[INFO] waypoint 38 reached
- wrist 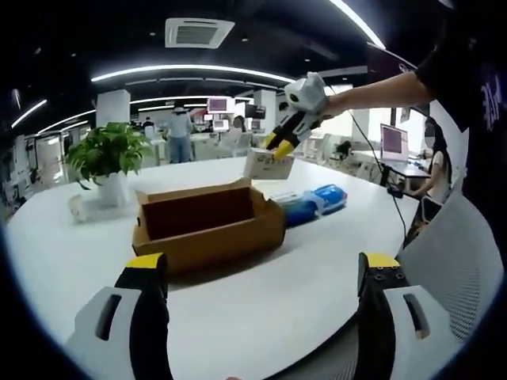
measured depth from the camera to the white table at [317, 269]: 0.28 m.
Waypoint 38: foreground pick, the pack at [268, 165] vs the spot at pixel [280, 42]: The pack at [268, 165].
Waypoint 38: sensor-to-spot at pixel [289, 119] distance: 0.36 m.
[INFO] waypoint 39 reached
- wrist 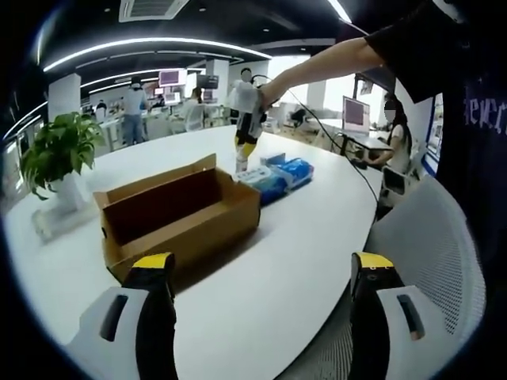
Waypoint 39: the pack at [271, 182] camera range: 0.43 m.
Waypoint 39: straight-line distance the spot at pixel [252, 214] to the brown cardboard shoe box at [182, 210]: 0.17 m.
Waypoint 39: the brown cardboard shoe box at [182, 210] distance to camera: 0.36 m.
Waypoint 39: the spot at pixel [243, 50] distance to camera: 4.18 m.
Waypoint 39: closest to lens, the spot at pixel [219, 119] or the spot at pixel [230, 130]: The spot at pixel [230, 130].
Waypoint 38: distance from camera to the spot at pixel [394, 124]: 0.88 m.
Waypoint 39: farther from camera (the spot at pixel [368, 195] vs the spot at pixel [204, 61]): The spot at pixel [204, 61].
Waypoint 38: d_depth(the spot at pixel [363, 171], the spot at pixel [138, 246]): 1.99 m.
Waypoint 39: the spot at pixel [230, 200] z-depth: 0.39 m.
